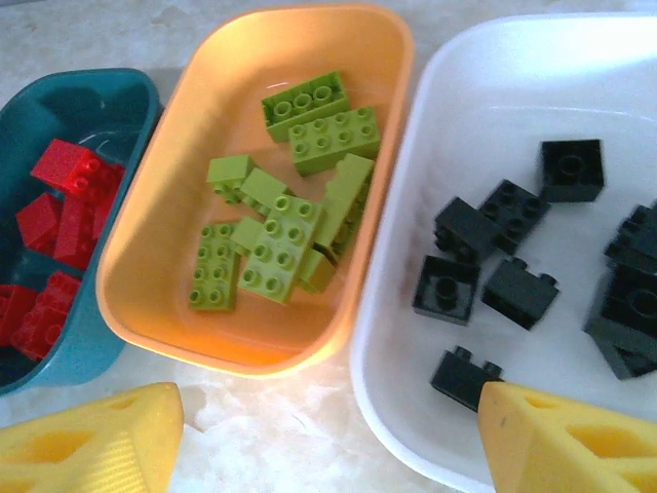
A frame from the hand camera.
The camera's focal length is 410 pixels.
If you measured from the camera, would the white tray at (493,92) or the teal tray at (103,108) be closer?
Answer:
white tray
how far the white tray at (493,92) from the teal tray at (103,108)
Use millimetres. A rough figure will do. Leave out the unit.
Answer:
319
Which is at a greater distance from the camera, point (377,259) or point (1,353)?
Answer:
point (1,353)
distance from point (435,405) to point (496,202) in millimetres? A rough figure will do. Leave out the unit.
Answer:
121
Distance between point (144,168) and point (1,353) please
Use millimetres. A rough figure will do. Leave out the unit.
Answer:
195
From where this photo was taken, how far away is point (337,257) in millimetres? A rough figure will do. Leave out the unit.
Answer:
265
